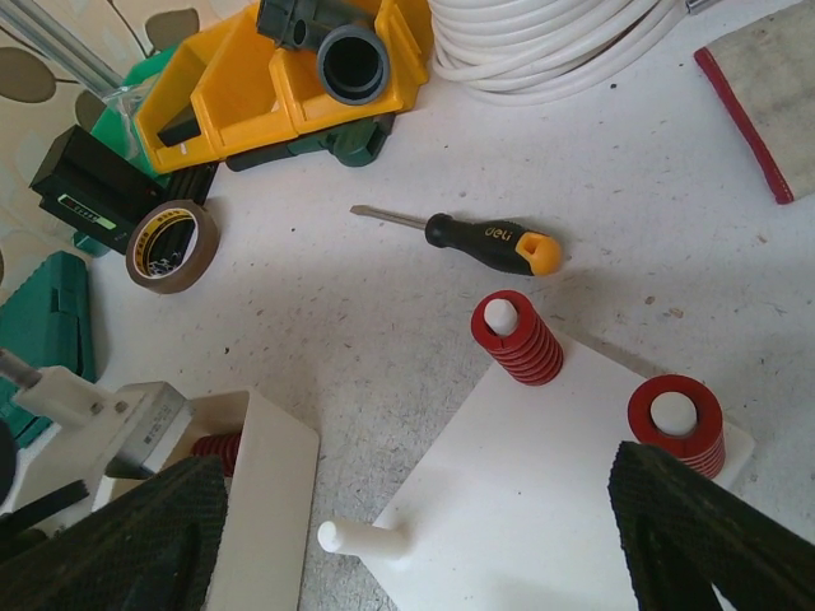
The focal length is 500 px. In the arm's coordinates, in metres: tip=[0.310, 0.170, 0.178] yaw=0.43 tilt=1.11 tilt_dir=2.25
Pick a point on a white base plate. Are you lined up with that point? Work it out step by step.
White base plate: pixel (504, 516)
Going straight down, the gripper lands at: (582, 557)
Error right in the picture ≈ -0.034 m
Error up in the picture ≈ 0.021 m
Picture right, in the arm's axes = (cos(yaw), sin(yaw)) = (cos(0.43), sin(0.43)) = (0.909, 0.417)
Picture up, in the arm's axes = (-sin(yaw), cos(yaw)) = (-0.417, 0.909)
Move = error right × picture right + error up × picture up = -0.034 × (0.909, 0.417) + 0.021 × (-0.417, 0.909) = (-0.040, 0.005) m
Goal = tip + move = (0.310, 0.170) + (-0.040, 0.005) = (0.270, 0.175) m
Length of the move = √((-0.040)² + 0.005²) = 0.040 m
Lined up (within 0.02 m)? 0.040 ≥ 0.02, so no
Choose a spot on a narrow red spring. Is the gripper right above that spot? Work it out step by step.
Narrow red spring: pixel (527, 350)
Going straight down, the gripper lands at: (582, 557)
Error right in the picture ≈ 0.000 m
Error up in the picture ≈ 0.081 m
Picture right, in the arm's axes = (cos(yaw), sin(yaw)) = (cos(0.43), sin(0.43)) = (0.909, 0.417)
Picture up, in the arm's axes = (-sin(yaw), cos(yaw)) = (-0.417, 0.909)
Move = error right × picture right + error up × picture up = 0.000 × (0.909, 0.417) + 0.081 × (-0.417, 0.909) = (-0.034, 0.074) m
Goal = tip + move = (0.310, 0.170) + (-0.034, 0.074) = (0.276, 0.244) m
Length of the move = √((-0.034)² + 0.074²) = 0.081 m
Lined up (within 0.02 m)? 0.081 ≥ 0.02, so no
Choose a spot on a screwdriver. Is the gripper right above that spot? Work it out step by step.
Screwdriver: pixel (511, 248)
Going straight down, the gripper lands at: (582, 557)
Error right in the picture ≈ -0.006 m
Error up in the picture ≈ 0.161 m
Picture right, in the arm's axes = (cos(yaw), sin(yaw)) = (cos(0.43), sin(0.43)) = (0.909, 0.417)
Picture up, in the arm's axes = (-sin(yaw), cos(yaw)) = (-0.417, 0.909)
Move = error right × picture right + error up × picture up = -0.006 × (0.909, 0.417) + 0.161 × (-0.417, 0.909) = (-0.073, 0.144) m
Goal = tip + move = (0.310, 0.170) + (-0.073, 0.144) = (0.237, 0.314) m
Length of the move = √((-0.073)² + 0.144²) = 0.161 m
Lined up (within 0.02 m)? 0.161 ≥ 0.02, so no
